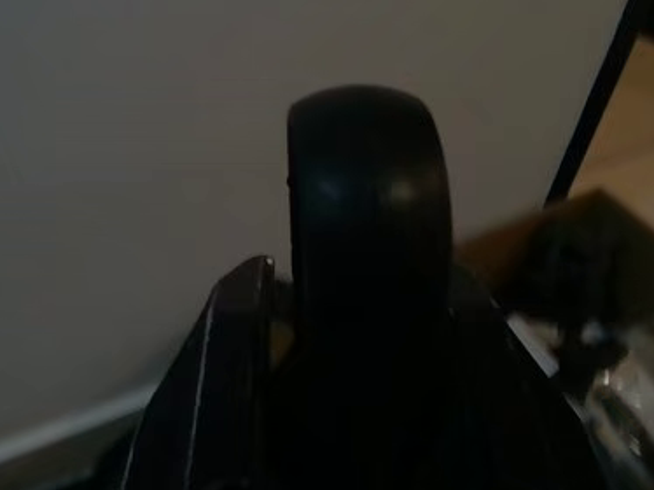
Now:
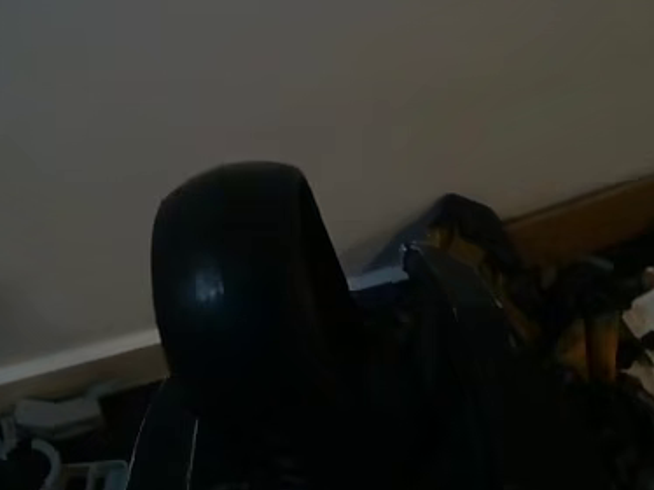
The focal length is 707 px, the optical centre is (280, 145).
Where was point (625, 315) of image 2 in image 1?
hidden
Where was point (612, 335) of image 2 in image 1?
hidden
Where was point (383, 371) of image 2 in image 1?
on the gripper
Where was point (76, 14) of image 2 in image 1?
out of view
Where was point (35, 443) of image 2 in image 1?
out of view
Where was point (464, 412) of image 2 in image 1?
on the gripper
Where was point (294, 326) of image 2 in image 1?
on the gripper
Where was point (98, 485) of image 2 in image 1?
out of view
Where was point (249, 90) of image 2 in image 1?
out of view
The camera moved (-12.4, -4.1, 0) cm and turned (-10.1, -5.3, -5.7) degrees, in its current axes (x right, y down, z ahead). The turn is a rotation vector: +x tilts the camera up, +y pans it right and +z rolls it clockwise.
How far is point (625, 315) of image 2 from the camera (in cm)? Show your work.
Match in image 1: hidden, so can't triangulate
Depth by eye ≈ 66.2 cm
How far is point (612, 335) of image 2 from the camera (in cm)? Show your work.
Match in image 1: hidden, so can't triangulate
Depth by eye ≈ 57.5 cm
